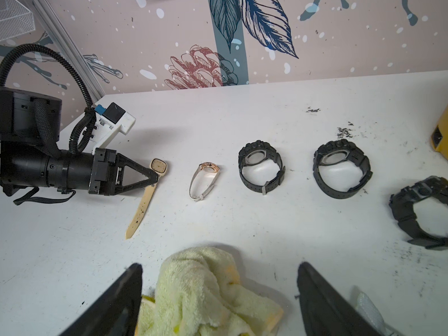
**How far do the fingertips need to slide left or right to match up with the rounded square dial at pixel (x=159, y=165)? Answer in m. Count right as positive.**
-0.12

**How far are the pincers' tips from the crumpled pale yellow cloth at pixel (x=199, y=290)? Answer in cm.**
9

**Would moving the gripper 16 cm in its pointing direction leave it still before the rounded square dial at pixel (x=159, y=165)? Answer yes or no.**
Yes.

